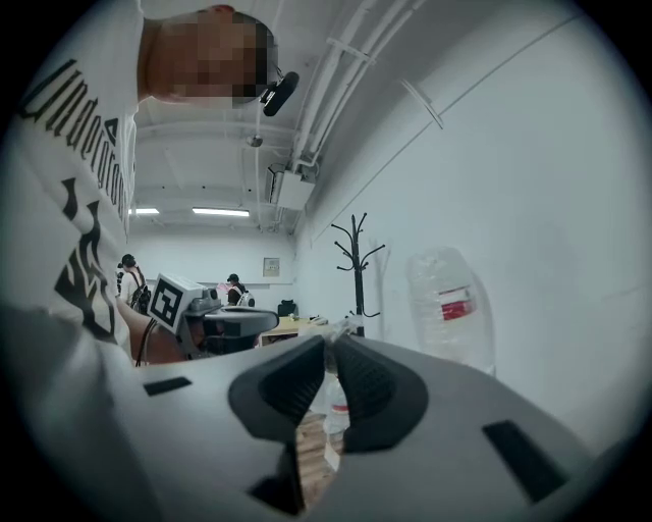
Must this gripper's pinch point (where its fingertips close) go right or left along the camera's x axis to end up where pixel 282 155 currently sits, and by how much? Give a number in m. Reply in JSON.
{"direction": "left", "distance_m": 0.702}

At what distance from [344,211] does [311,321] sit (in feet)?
5.33

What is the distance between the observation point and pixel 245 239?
13.253ft

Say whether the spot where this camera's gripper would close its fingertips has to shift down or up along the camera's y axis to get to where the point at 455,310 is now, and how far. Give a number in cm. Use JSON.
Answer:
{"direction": "down", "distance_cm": 12.0}

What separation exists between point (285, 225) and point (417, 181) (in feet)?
12.98

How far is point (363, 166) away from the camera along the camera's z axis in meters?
1.43

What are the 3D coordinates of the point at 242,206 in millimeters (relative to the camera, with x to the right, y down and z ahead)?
(-2008, -1313, 3274)

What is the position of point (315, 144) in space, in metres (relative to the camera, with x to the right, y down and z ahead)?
(-0.148, -1.416, 1.589)

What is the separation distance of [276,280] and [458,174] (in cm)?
428.4

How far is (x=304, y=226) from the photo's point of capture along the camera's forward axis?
11.312ft

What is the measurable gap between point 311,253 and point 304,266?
1.901 feet

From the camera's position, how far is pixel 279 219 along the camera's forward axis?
390.9 centimetres

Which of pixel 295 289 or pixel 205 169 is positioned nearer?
pixel 205 169

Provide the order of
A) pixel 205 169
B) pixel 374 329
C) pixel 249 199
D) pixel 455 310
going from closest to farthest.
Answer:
pixel 455 310
pixel 374 329
pixel 205 169
pixel 249 199

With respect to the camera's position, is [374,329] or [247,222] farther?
[247,222]

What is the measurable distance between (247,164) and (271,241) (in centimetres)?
228.6

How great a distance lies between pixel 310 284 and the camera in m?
2.95

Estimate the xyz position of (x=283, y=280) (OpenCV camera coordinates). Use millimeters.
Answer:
(-1247, 545, 4260)

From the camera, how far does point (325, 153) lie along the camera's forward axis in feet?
7.59

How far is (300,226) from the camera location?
150.95 inches

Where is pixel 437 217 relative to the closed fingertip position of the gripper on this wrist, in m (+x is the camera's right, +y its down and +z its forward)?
(0.632, -0.304, 0.643)

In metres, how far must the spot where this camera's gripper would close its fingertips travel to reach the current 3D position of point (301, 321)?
2.44

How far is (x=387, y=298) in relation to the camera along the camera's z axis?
1093 millimetres

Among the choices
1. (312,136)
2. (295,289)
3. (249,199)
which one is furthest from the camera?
(295,289)

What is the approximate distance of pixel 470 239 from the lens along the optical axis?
57.5cm

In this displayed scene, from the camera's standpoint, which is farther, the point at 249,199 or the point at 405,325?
the point at 249,199

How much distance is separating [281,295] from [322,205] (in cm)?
281.9
